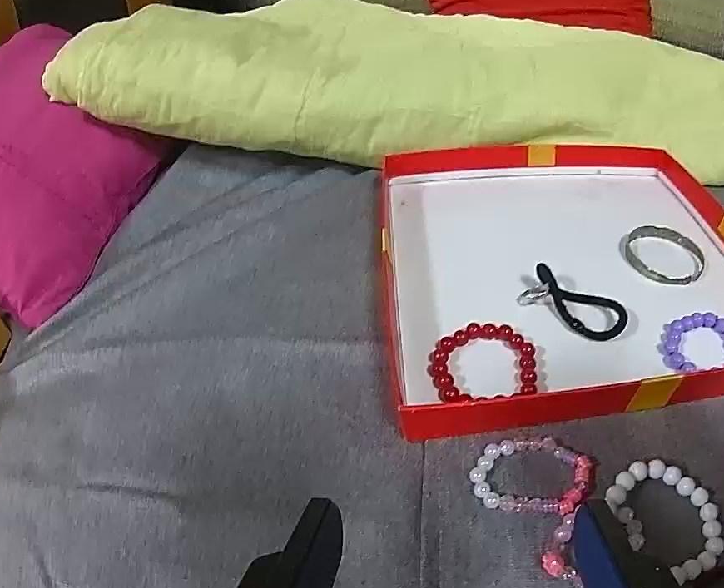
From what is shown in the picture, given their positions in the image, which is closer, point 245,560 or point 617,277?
point 245,560

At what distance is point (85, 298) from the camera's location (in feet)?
1.273

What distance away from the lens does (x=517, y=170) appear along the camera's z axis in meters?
0.433

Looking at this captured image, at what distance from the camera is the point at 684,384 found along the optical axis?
8.87 inches

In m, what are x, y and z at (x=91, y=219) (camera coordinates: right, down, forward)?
(-0.268, -0.081, 0.450)

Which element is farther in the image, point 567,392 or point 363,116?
point 363,116

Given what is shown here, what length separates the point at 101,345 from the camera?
0.349m

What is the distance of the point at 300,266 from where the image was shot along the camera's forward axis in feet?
1.239

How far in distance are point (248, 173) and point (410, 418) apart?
34.4cm

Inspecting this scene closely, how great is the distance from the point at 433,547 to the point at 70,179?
460 mm

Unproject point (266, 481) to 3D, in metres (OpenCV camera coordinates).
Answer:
(-0.052, 0.094, 0.248)

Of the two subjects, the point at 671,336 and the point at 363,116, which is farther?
the point at 363,116

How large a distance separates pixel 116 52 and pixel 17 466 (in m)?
0.369

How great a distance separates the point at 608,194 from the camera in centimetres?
40.1

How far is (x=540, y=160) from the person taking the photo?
428 millimetres

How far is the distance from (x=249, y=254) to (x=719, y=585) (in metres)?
0.379

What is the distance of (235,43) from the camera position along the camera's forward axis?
0.449 metres

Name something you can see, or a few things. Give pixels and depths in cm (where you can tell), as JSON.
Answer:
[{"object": "ring", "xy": [533, 296]}, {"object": "silver bangle", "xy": [665, 255]}, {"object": "purple bead bracelet", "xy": [702, 343]}, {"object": "pink bead bracelet", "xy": [534, 478]}, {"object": "green folded blanket", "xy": [455, 83], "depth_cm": 43.2}, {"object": "red box lid", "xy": [605, 401], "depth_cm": 23.3}]
